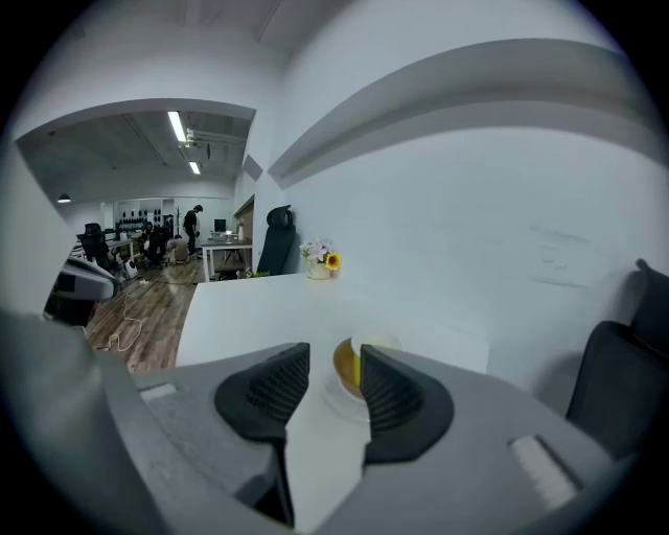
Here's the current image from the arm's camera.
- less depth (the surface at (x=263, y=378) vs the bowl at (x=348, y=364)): surface at (x=263, y=378)
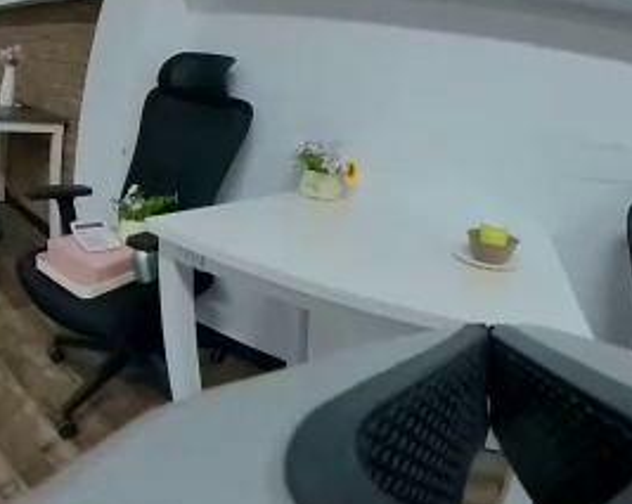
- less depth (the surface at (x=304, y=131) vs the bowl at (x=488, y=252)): bowl at (x=488, y=252)
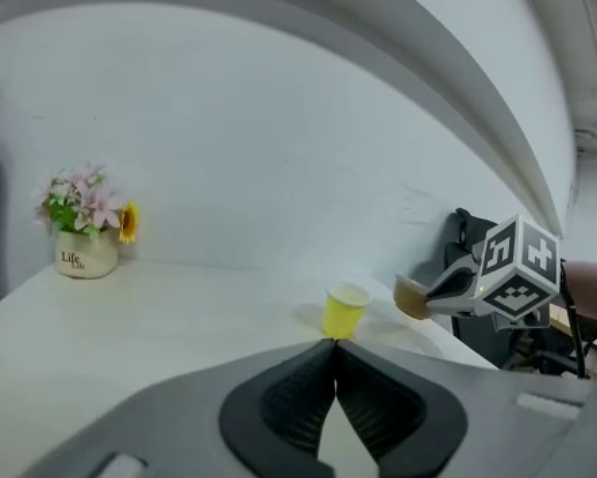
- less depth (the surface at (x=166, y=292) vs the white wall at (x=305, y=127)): surface at (x=166, y=292)
